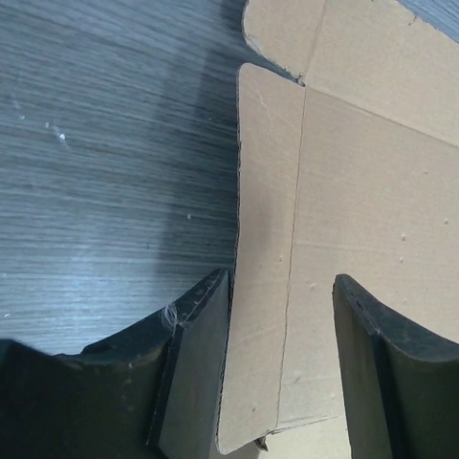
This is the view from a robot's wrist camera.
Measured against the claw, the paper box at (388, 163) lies right.
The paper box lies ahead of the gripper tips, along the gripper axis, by 10 centimetres.
